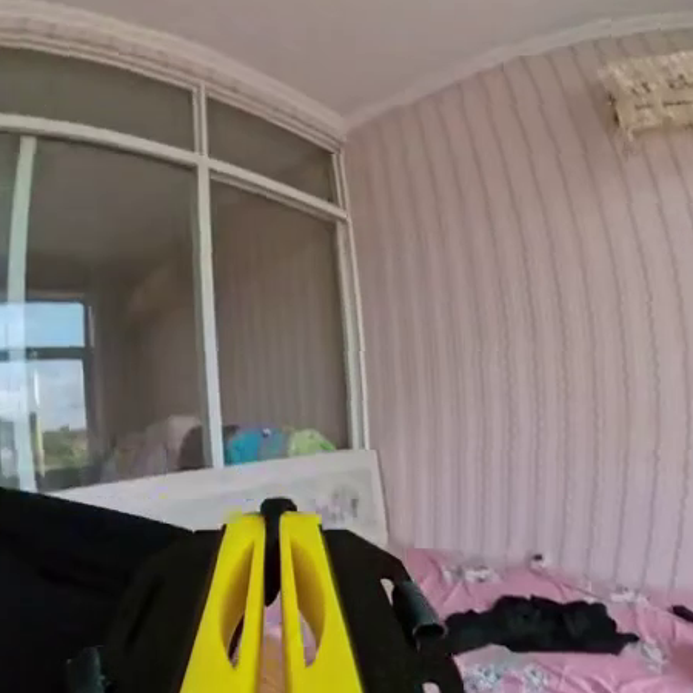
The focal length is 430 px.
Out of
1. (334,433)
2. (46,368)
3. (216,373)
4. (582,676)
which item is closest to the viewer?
(582,676)

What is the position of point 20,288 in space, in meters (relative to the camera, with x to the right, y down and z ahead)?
(-1.117, -0.302, 1.300)

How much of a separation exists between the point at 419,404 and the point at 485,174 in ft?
3.914

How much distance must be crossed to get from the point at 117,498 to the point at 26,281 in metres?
0.871

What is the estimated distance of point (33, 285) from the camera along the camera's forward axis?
1339mm

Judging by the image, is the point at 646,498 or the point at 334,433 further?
the point at 334,433

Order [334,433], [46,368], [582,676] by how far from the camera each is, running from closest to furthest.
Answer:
[582,676] → [46,368] → [334,433]

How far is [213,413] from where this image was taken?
1731 mm

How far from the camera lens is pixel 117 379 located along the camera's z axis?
1542mm

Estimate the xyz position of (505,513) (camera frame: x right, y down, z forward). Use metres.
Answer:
(0.787, 0.731, 1.910)

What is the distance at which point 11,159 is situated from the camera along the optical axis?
129.9 cm

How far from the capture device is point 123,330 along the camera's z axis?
1.594 meters

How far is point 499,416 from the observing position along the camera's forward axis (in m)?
1.988

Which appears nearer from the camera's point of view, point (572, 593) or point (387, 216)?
point (572, 593)

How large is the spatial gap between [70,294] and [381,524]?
1896 mm

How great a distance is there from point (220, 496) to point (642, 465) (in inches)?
69.17

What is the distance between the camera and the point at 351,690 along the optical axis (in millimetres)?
55

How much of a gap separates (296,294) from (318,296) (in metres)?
0.136

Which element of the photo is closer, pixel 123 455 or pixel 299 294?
pixel 123 455

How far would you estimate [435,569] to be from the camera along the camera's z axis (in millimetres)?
1819

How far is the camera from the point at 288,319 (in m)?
2.241

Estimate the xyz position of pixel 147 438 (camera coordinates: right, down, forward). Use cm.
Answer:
(-79.1, 33.0, 157.5)

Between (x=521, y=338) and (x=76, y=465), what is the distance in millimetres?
1937
